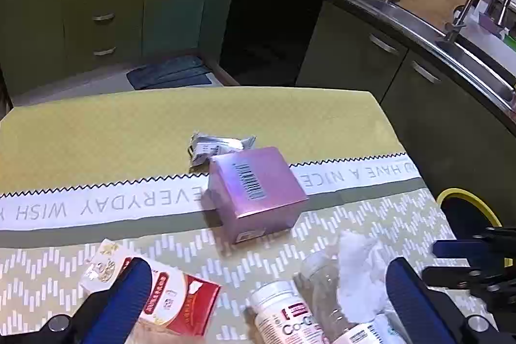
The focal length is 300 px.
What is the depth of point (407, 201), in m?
0.405
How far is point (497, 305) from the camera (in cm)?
14.2
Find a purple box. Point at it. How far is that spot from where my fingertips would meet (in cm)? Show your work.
Where the fingertips would meet: pixel (267, 258), depth ≈ 13.1 cm
Purple box: pixel (255, 192), depth ≈ 28.3 cm
Forward = object depth - fingertip depth = 28.3 - 13.1 = 15.2 cm
Right of the fingertips ≈ -1.2 cm
Down from the fingertips ≈ -2.4 cm
Total distance = √(forward² + right² + down²) = √(15.2² + (-1.2)² + (-2.4)²) = 15.4 cm
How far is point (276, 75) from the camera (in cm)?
138.1
